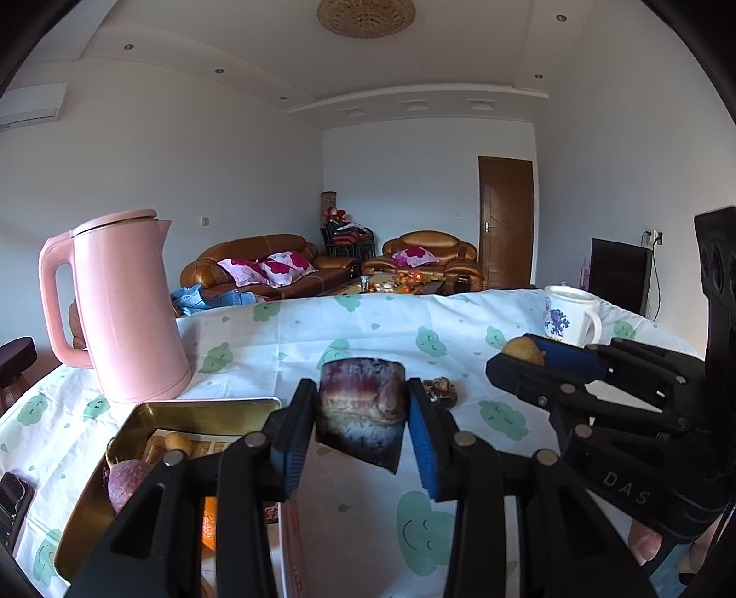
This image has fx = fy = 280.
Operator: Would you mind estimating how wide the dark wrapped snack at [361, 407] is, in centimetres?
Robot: About 3.4 cm.
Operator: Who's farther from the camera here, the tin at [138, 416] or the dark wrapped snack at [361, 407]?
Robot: The tin.
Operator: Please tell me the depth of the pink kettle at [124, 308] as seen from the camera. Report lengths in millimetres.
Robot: About 226 mm.
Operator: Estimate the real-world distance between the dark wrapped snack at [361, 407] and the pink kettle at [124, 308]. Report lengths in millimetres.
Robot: About 290 mm.
